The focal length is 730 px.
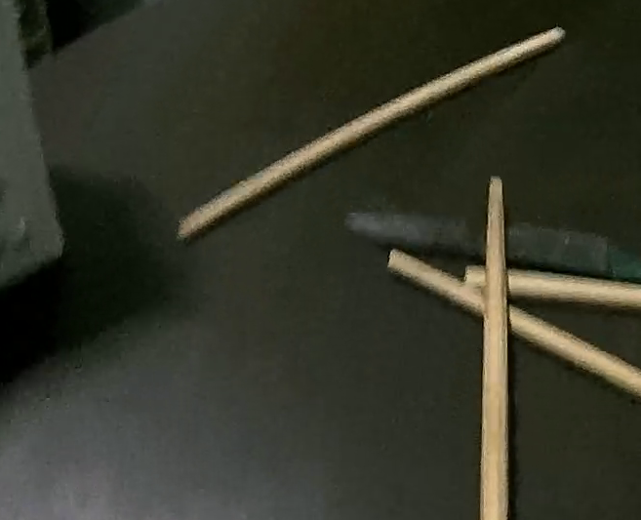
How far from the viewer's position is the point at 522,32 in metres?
0.394

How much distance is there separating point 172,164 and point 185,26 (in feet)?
0.443

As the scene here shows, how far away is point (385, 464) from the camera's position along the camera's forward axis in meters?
0.195

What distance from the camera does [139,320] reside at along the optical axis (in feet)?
0.772

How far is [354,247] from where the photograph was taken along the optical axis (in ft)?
0.848

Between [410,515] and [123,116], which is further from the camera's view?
[123,116]

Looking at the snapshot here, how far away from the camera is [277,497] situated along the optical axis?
18.8 cm

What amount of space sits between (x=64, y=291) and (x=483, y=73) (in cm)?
22.2

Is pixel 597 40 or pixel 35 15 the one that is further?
pixel 35 15

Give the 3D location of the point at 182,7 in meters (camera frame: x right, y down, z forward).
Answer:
(-0.087, -0.152, 0.413)

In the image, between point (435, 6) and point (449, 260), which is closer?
point (449, 260)

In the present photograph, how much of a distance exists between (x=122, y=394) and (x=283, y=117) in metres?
0.154

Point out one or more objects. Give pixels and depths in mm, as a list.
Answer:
- knife [580,251]: 259 mm

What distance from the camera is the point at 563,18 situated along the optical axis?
0.415 m

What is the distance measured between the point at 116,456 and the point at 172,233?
0.093 m

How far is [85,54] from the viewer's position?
1.226 feet

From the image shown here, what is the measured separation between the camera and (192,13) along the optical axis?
0.407 meters

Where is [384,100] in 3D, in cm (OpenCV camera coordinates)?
(2.7, -7.4, 33.1)
